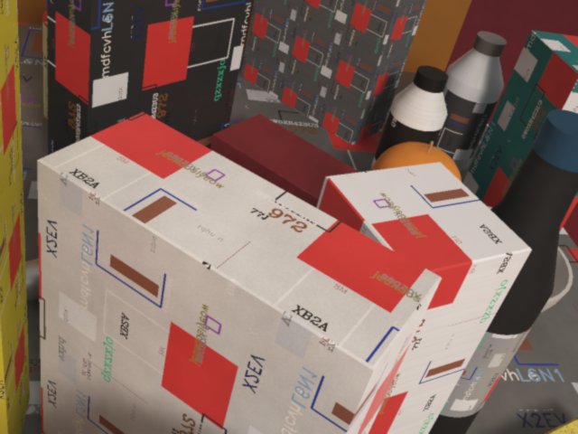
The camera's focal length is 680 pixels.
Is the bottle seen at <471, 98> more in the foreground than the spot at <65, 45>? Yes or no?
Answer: No.
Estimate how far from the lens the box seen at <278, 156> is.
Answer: Its depth is about 62.6 centimetres.
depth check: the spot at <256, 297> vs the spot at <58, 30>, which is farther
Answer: The spot at <58, 30> is further away.
